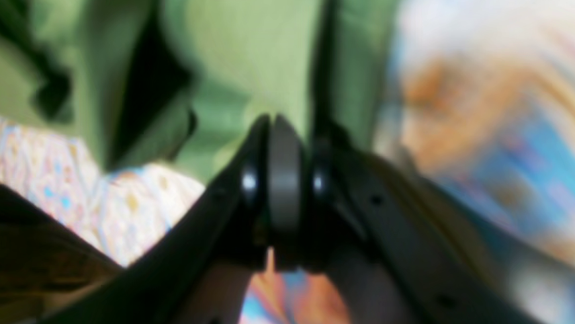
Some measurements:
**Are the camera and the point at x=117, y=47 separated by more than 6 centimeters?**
yes

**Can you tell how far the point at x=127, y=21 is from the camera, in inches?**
around 5.2 inches

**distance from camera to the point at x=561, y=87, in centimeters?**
around 7.4 centimeters

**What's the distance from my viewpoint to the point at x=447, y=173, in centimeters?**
around 9.2 centimeters

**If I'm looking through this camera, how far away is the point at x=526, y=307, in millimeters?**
around 84 millimeters

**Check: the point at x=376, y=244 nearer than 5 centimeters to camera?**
no

